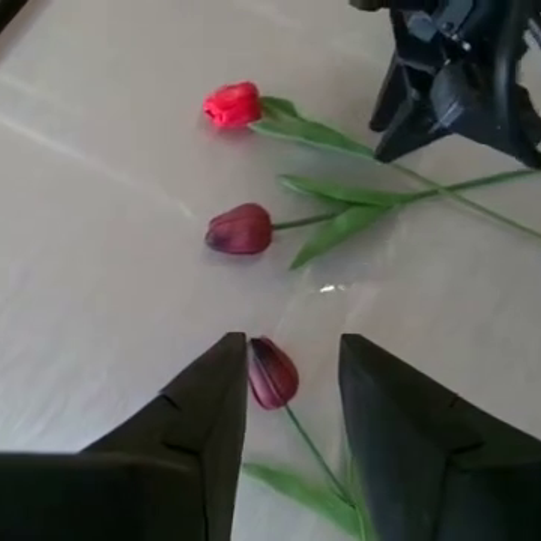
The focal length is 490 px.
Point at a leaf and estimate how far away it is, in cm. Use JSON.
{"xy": [359, 217], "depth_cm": 36.2}
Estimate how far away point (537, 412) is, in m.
0.335
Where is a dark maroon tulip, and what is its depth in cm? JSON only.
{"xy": [272, 373], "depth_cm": 31.4}
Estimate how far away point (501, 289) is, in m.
0.360
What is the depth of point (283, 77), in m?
0.407
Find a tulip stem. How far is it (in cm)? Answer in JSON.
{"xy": [313, 448], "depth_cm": 32.1}
